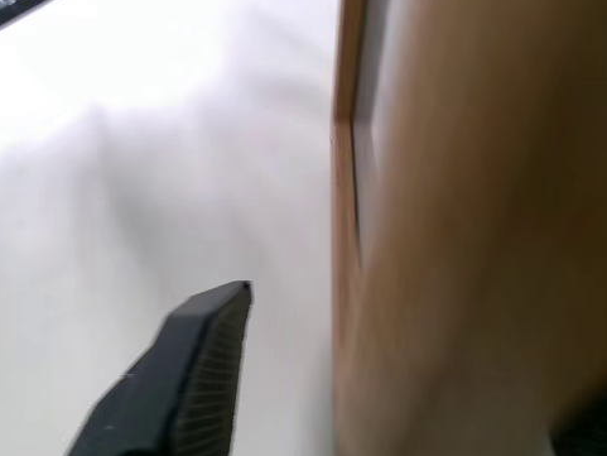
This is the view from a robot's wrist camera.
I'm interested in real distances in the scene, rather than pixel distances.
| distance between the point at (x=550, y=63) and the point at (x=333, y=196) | 10.7 cm |
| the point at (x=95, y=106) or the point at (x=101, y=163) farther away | The point at (x=95, y=106) |
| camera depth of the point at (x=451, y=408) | 6.5 cm |
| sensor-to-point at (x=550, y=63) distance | 3.7 cm |
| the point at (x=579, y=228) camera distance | 4.6 cm |
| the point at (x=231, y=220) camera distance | 18.1 cm |
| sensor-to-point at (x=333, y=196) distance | 14.4 cm |
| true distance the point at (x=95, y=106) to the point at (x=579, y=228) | 29.8 cm |
